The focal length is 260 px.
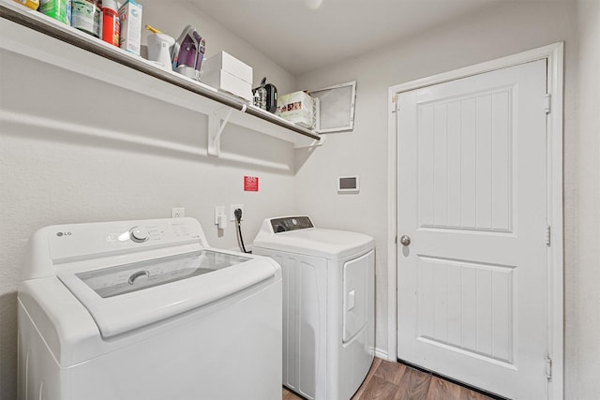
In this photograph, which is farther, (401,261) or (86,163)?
(401,261)

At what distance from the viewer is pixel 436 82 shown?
1812 millimetres

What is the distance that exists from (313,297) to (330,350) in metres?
0.30

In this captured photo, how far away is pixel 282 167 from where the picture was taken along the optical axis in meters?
2.34

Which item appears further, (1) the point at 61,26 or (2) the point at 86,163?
(2) the point at 86,163

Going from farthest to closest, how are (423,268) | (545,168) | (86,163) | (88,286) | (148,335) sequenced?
(423,268) > (545,168) > (86,163) > (88,286) > (148,335)

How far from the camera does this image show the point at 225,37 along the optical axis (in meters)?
1.84

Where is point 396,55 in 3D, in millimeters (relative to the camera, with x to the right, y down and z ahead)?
(746, -1121, 1994)

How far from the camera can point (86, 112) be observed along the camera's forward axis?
1176 mm

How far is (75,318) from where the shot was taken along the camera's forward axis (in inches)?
23.4

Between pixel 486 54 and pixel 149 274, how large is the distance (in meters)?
2.27

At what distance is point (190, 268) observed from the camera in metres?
1.06

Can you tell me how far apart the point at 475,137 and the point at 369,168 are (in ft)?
2.39

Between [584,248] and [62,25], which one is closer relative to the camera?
[62,25]

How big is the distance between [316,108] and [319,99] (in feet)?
0.33

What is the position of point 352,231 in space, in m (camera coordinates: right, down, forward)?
(0.44, 0.27, 2.17)

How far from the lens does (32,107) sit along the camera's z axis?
1.03 metres

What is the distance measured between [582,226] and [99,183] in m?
2.40

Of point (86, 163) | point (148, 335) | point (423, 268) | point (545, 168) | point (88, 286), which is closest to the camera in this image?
point (148, 335)

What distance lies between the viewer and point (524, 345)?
60.5 inches

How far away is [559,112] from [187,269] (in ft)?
6.83

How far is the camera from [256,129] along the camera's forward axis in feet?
6.62

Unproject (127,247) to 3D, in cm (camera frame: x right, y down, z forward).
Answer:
(-76, 21, 112)
